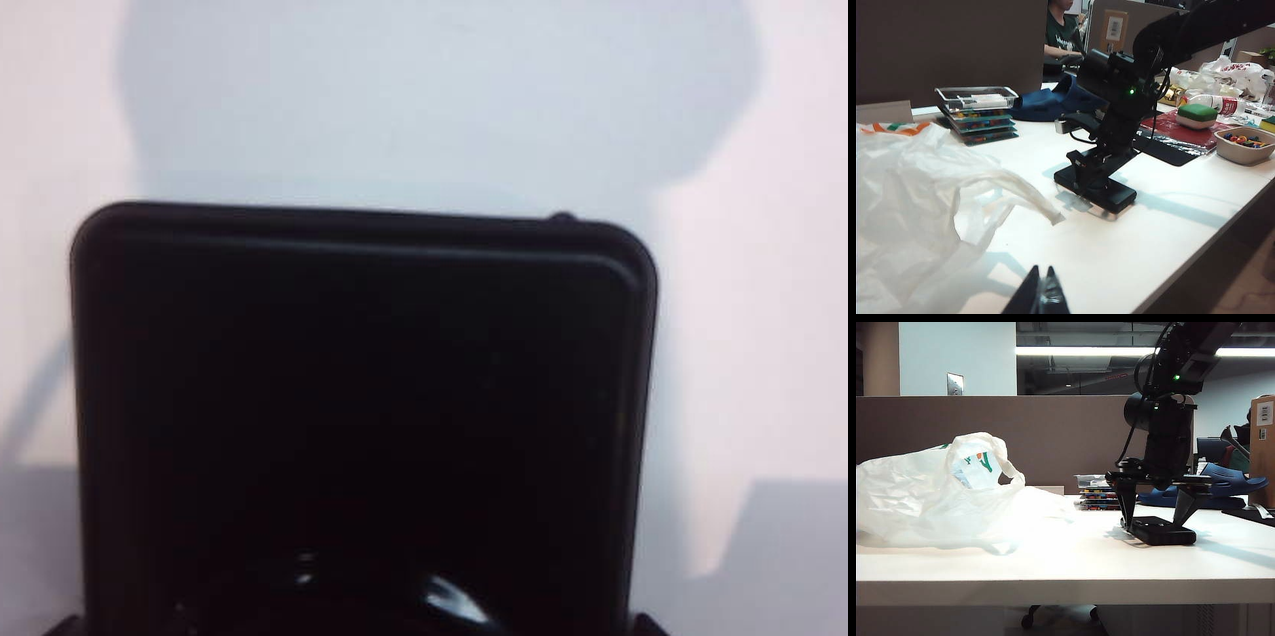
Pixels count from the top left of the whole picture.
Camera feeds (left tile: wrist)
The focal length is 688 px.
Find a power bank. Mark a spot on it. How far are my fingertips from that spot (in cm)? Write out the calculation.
Where the fingertips would meet: pixel (360, 630), depth ≈ 9.6 cm
Power bank: pixel (364, 456), depth ≈ 8.1 cm
Forward = object depth − fingertip depth = 8.1 − 9.6 = -1.5 cm
Right of the fingertips ≈ 0.2 cm
Down from the fingertips ≈ -2.6 cm
Distance = √(forward² + right² + down²) = √((-1.5)² + 0.2² + (-2.6)²) = 3.0 cm
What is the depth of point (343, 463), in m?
0.081
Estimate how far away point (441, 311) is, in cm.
7.8
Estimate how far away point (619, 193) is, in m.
0.091
